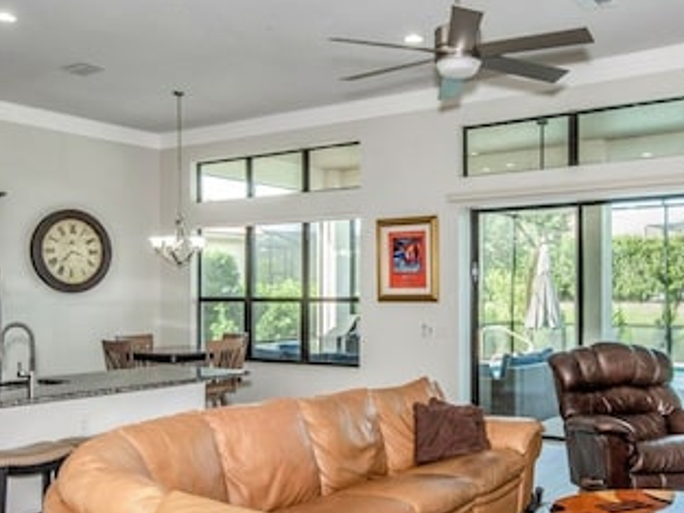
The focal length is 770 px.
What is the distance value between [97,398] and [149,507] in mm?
3126

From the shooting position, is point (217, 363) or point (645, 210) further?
point (217, 363)

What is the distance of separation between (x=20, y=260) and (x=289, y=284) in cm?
273

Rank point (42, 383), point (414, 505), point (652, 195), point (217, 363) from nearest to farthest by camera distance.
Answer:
point (414, 505), point (42, 383), point (652, 195), point (217, 363)

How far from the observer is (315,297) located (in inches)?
338

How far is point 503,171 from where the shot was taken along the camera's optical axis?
6996 millimetres

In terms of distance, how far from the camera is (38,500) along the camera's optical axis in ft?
15.5

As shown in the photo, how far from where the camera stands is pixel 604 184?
6.27 m

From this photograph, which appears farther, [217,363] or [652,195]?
[217,363]

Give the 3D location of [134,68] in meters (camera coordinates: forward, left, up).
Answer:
(7.11, 1.77, 1.62)

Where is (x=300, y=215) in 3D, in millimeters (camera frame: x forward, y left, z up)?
(8601, 426, 441)

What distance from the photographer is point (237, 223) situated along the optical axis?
919 cm

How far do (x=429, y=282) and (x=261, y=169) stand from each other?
2712mm

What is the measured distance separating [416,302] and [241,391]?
8.49 feet

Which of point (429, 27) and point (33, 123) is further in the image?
point (33, 123)

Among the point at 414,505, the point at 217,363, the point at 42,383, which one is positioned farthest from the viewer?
the point at 217,363

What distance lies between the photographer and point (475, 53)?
149 inches

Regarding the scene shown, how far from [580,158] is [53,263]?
5615mm

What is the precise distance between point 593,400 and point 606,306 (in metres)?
1.96

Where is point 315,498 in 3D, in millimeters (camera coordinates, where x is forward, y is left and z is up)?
(3748, 122, -1186)

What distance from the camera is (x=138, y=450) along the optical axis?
3.08 meters

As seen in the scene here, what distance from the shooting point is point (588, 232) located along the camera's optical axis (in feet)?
22.4

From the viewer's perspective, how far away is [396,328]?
25.2 ft
